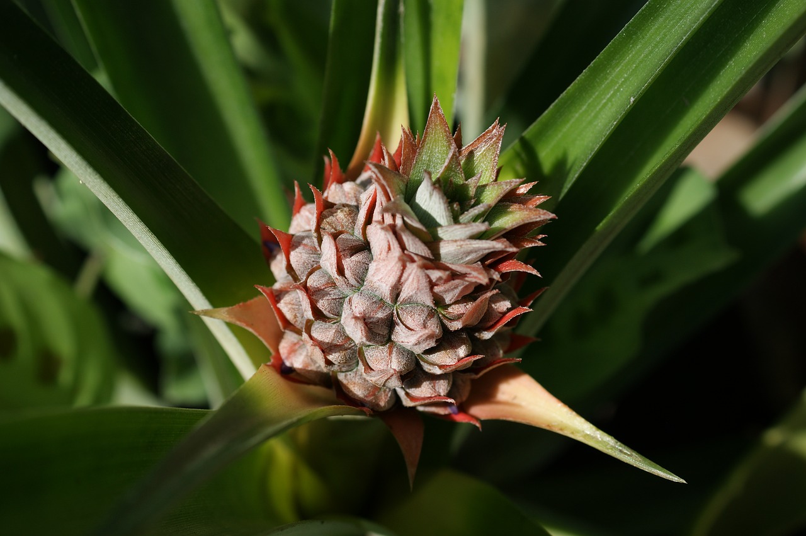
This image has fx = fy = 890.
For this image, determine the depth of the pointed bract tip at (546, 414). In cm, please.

22.5 centimetres.

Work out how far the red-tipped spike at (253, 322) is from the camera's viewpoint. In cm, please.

23.0 centimetres.

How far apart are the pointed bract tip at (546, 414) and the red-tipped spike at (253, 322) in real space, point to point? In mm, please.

79 millimetres.

